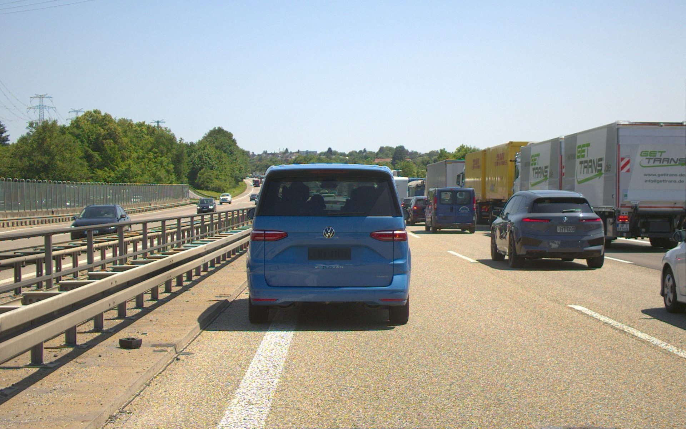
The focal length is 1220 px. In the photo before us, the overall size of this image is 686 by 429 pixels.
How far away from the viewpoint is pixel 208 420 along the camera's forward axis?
27.0 ft

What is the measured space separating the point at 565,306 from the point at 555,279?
5.95 m

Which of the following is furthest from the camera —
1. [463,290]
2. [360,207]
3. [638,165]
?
[638,165]

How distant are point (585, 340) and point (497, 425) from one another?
5057mm

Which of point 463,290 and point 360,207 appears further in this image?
point 463,290

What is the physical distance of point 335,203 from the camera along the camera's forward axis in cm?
1351

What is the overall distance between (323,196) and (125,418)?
5.89m

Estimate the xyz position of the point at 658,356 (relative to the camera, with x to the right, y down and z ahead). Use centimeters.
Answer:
(303, 139, 1167)

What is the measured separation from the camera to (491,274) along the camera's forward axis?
24.3 metres

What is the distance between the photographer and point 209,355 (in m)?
11.6

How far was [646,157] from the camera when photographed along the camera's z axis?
1353 inches

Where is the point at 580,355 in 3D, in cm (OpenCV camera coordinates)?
(230, 138, 1173)

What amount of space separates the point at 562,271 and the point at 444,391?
16.2 meters

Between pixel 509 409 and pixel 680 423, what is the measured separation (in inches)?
46.6

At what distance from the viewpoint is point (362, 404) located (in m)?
8.98

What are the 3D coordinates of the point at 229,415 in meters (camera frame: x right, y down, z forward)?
(-0.76, 1.40, 8.37)

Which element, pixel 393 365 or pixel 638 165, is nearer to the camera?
pixel 393 365

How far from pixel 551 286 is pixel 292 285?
8679 mm

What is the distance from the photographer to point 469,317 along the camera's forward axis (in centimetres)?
1545

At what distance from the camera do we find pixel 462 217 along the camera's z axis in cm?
5138

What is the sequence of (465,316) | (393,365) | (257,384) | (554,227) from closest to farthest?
(257,384)
(393,365)
(465,316)
(554,227)

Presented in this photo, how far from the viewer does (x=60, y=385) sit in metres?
9.10
